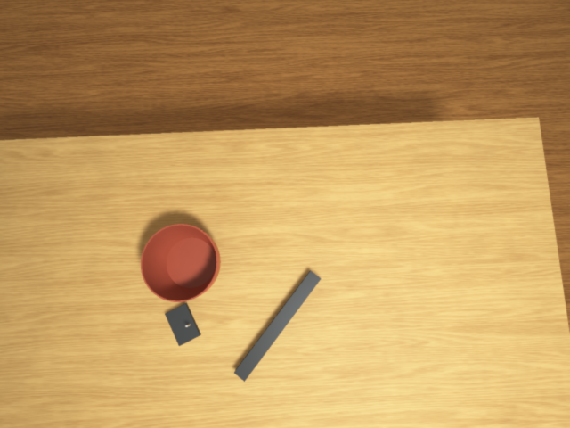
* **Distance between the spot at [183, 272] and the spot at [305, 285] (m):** 0.273
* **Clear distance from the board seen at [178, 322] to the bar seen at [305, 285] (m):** 0.104
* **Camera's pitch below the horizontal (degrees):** 82
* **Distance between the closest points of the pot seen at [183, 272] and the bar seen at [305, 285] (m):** 0.148
